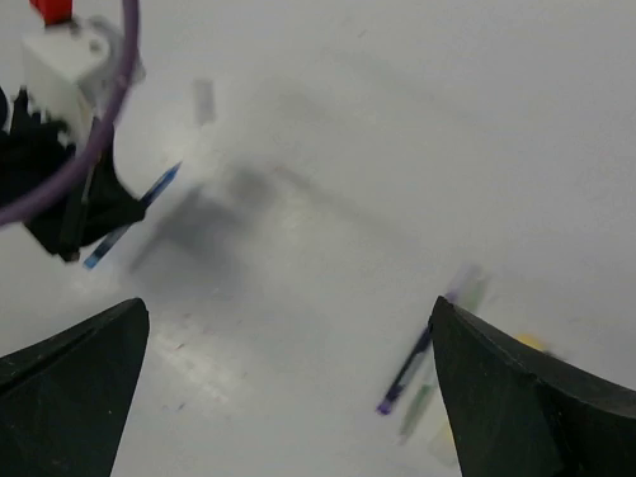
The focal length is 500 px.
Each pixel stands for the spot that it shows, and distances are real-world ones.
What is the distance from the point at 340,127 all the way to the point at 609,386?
38.0 centimetres

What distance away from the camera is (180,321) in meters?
0.439

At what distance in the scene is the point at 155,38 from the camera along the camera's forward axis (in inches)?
19.23

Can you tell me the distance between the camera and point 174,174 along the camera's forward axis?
461mm

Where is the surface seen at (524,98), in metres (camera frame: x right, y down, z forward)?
(0.174, -0.118, 0.426)

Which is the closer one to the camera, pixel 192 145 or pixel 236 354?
pixel 236 354

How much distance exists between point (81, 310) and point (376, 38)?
367 millimetres

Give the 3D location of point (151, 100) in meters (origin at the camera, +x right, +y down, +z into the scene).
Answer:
(-0.160, -0.132, 0.478)

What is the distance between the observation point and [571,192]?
0.408m

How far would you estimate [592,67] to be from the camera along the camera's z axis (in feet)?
1.385

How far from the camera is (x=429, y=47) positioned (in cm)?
44.6

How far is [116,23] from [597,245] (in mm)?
489

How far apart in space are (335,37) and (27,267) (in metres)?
0.364

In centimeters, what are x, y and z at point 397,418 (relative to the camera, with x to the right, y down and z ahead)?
(6.4, 14.5, 40.0)

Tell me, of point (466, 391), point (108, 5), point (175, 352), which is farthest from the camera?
point (108, 5)

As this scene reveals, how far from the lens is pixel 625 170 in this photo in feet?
1.329

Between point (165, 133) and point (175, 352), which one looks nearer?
point (175, 352)

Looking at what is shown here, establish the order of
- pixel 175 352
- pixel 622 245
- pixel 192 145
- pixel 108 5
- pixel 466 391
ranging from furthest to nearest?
pixel 108 5
pixel 192 145
pixel 175 352
pixel 622 245
pixel 466 391

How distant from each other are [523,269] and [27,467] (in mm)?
386

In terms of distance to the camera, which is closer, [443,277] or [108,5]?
[443,277]

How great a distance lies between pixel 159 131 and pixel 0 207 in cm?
21.0

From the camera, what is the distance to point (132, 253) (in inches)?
17.96

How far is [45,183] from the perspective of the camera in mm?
302
